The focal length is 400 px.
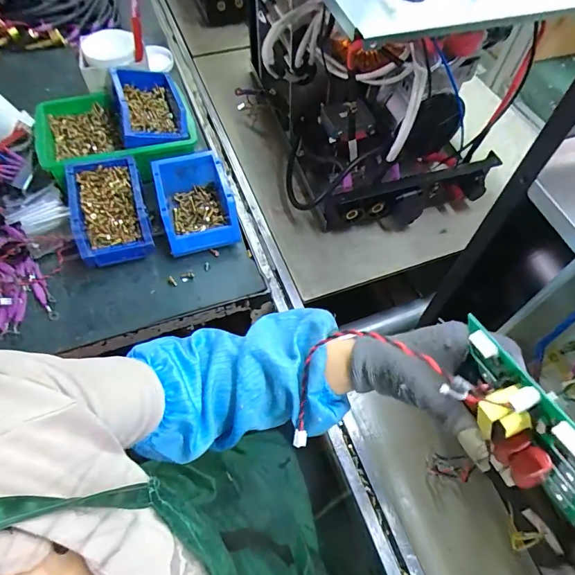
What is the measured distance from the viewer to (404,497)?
0.487 metres

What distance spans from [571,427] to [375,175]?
19.23 inches

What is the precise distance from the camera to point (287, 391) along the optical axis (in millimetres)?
351

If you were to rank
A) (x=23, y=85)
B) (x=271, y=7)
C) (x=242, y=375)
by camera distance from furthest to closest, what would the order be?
1. (x=23, y=85)
2. (x=271, y=7)
3. (x=242, y=375)

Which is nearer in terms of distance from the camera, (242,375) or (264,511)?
(242,375)

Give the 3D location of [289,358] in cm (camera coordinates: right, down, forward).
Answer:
(0.2, 6.4, 35.9)

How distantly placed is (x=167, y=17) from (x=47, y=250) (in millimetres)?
720

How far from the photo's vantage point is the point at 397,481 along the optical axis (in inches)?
19.50

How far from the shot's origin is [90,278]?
23.15 inches

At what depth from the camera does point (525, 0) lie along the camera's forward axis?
0.527 metres

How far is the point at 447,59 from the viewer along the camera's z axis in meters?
0.500

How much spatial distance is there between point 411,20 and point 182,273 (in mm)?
451

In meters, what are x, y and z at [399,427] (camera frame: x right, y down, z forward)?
(0.148, 0.184, 0.524)

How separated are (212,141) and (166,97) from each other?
0.366 ft

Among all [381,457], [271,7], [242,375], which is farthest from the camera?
[271,7]

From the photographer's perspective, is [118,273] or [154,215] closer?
[118,273]

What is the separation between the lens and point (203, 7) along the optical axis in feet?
3.506

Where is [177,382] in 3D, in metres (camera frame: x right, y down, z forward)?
(-0.096, 0.083, 0.346)

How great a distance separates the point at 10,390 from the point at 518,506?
50.4 centimetres

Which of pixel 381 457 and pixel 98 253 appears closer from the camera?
pixel 381 457

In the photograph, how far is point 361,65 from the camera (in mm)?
600

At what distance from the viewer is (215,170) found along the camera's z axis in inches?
25.82

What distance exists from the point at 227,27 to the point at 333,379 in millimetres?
1056
